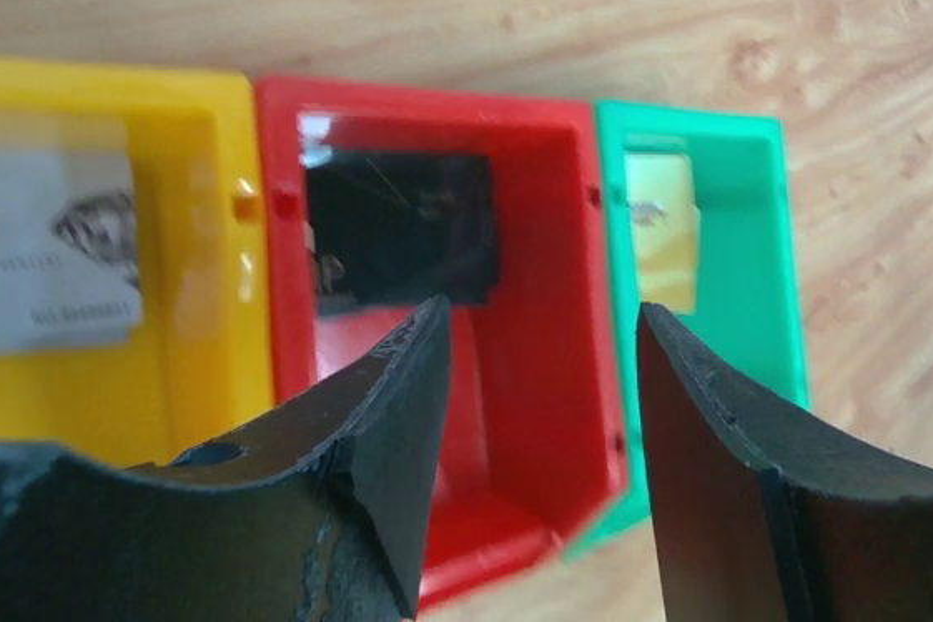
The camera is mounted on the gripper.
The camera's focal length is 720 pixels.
### Are my fingertips within 30 centimetres of the red bin @ (534, 476)? Reply YES or NO.
YES

### how far ahead along the gripper direction is the yellow bin @ (133, 396)
(Unit: centimetres)
~2.1 centimetres

### From the jaws, how far left or right is the yellow bin @ (133, 396)? (Unit: centimetres)
left by 13.1 centimetres

